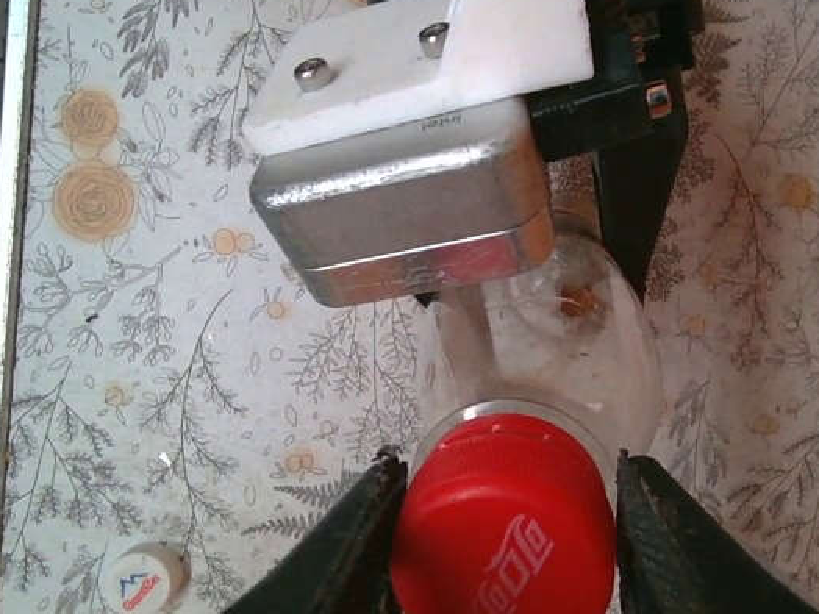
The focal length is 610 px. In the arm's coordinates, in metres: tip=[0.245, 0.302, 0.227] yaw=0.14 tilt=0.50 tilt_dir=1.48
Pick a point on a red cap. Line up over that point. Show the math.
Red cap: pixel (500, 542)
Where the gripper would land: (507, 485)
Error right in the picture ≈ -0.003 m
Error up in the picture ≈ -0.002 m
Picture right, in the arm's axes = (cos(yaw), sin(yaw)) = (cos(0.14), sin(0.14)) = (0.990, 0.140)
Picture up, in the arm's axes = (-sin(yaw), cos(yaw)) = (-0.140, 0.990)
Move = error right × picture right + error up × picture up = -0.003 × (0.990, 0.140) + (-0.002) × (-0.140, 0.990) = (-0.003, -0.002) m
Target = tip + move = (0.245, 0.302) + (-0.003, -0.002) = (0.242, 0.300) m
Length of the move = √((-0.003)² + (-0.002)²) = 0.004 m
Already lined up (within 0.02 m)? 0.004 < 0.02, so yes
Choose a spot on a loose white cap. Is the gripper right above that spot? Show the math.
Loose white cap: pixel (144, 581)
Where the gripper would land: (507, 485)
Error right in the picture ≈ -0.148 m
Error up in the picture ≈ -0.106 m
Picture right, in the arm's axes = (cos(yaw), sin(yaw)) = (cos(0.14), sin(0.14)) = (0.990, 0.140)
Picture up, in the arm's axes = (-sin(yaw), cos(yaw)) = (-0.140, 0.990)
Move = error right × picture right + error up × picture up = -0.148 × (0.990, 0.140) + (-0.106) × (-0.140, 0.990) = (-0.132, -0.126) m
Target = tip + move = (0.245, 0.302) + (-0.132, -0.126) = (0.113, 0.176) m
Length of the move = √((-0.132)² + (-0.126)²) = 0.182 m
Lined up (within 0.02 m)? 0.182 ≥ 0.02, so no
